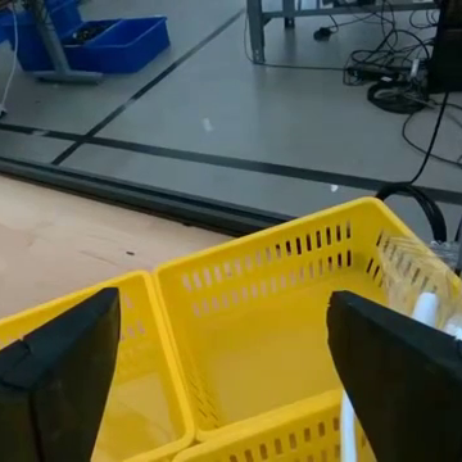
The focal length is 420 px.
(1) How far is it from the fingertips to the yellow compartmented bin located at (145, 431) in inches?
Solution: 6.9 inches
